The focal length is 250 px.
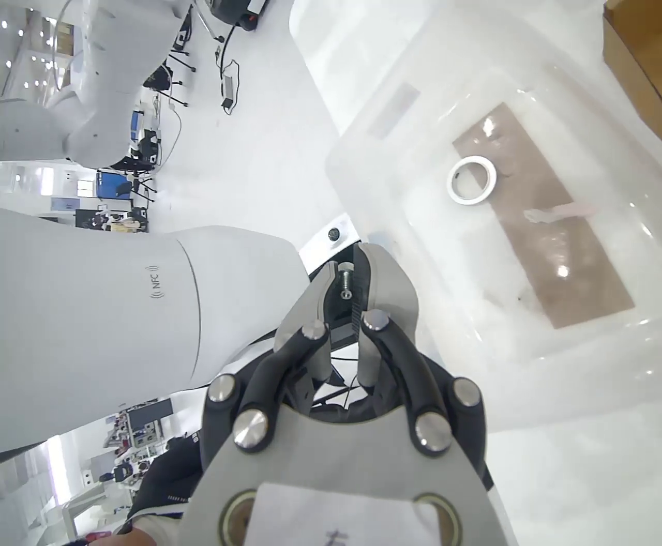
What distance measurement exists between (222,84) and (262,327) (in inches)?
111.74

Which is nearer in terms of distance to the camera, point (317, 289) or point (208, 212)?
point (317, 289)

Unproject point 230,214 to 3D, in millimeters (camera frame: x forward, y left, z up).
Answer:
(2228, 1013, 437)

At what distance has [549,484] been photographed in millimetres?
229

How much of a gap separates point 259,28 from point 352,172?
2.454 metres

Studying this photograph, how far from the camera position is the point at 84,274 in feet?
0.742

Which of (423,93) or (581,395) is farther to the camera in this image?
(423,93)

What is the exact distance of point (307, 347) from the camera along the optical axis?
82 millimetres

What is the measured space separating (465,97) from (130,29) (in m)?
0.452

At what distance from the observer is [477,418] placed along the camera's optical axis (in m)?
0.064

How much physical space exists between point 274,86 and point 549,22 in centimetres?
198.9

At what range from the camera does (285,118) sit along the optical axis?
1677 mm

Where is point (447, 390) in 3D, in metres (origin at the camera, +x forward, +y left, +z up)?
(0.071, -0.030, -0.037)

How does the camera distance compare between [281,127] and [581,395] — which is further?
[281,127]

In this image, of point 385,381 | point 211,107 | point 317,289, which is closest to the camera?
point 385,381

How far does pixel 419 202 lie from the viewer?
30.5cm

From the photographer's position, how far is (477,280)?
0.267 m

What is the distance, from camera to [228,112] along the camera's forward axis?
218.9cm

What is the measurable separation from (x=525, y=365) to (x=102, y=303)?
0.425 m

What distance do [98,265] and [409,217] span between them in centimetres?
35.7

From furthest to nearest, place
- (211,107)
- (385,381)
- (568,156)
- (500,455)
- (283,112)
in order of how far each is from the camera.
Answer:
1. (211,107)
2. (283,112)
3. (500,455)
4. (568,156)
5. (385,381)

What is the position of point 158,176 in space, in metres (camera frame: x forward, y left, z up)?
(3.691, 2.899, 1.340)

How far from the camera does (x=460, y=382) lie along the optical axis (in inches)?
2.85
